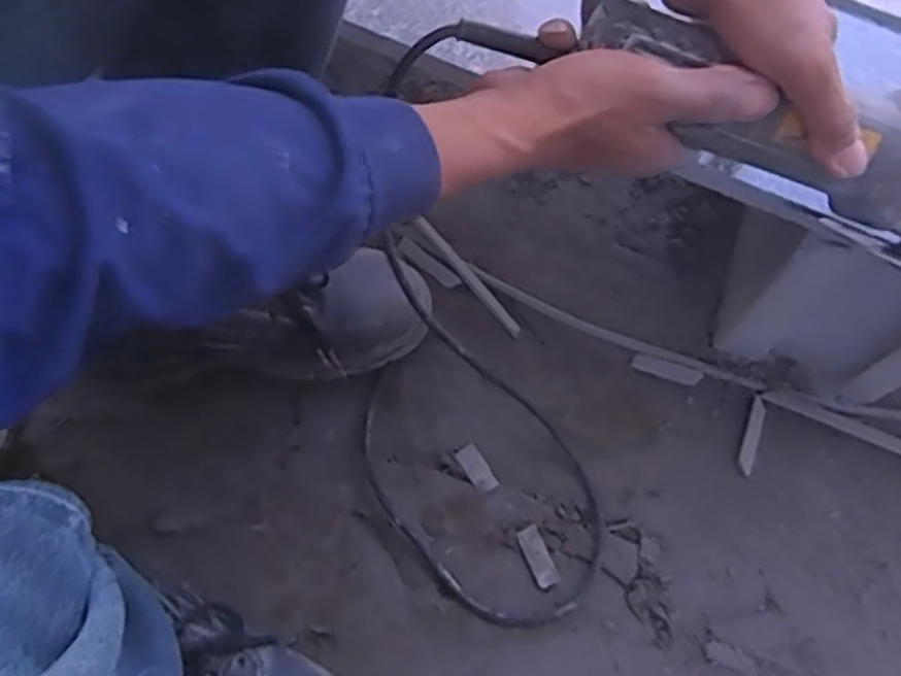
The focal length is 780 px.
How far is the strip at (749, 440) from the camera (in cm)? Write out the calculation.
Endpoints: (761, 396), (742, 473)
Actual size ≈ 6.6 cm
Apparent size = √((761 − 742)² + (473 − 396)²) = 79 px
Distance = focal length × actual size ÷ apparent size = 780 × 6.6 ÷ 79 = 65.2 cm
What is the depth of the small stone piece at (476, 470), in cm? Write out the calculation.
Endpoints: (462, 447), (492, 490)
Actual size ≈ 4.2 cm
Apparent size = √((492 − 462)² + (490 − 447)²) = 52 px
Distance = focal length × actual size ÷ apparent size = 780 × 4.2 ÷ 52 = 63.0 cm
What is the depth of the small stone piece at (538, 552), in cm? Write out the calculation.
Endpoints: (524, 528), (551, 587)
Actual size ≈ 4.9 cm
Apparent size = √((551 − 524)² + (587 − 528)²) = 65 px
Distance = focal length × actual size ÷ apparent size = 780 × 4.9 ÷ 65 = 58.8 cm
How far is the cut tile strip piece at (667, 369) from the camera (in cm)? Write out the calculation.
Endpoints: (632, 360), (701, 379)
Actual size ≈ 6.1 cm
Apparent size = √((701 − 632)² + (379 − 360)²) = 72 px
Distance = focal length × actual size ÷ apparent size = 780 × 6.1 ÷ 72 = 66.1 cm
